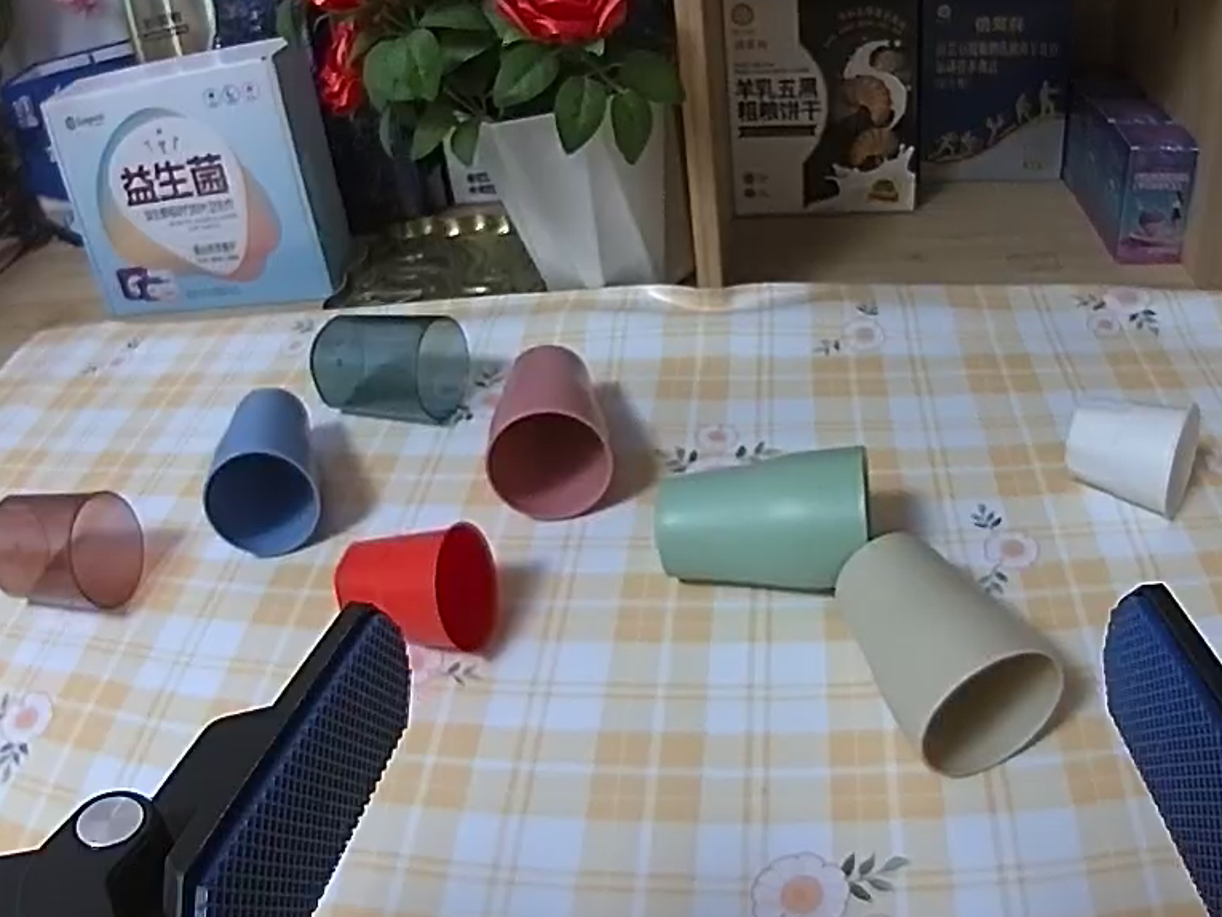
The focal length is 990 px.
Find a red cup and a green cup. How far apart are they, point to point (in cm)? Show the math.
Red cup: at (419, 585), depth: about 44.3 cm
Green cup: at (765, 521), depth: about 47.6 cm
Gap across the image: about 16.7 cm
Depth gap = 47.6 - 44.3 = 3.3 cm
Total distance = sqrt(gap across the image^2 + depth gap^2) = sqrt(16.7^2 + 3.3^2) = 17.0 cm
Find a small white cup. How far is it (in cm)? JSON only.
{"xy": [1136, 452], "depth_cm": 51.6}
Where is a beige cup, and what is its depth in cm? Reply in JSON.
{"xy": [951, 654], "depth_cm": 38.3}
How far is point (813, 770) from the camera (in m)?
0.413
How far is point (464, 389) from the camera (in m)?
0.676
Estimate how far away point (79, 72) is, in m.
0.932
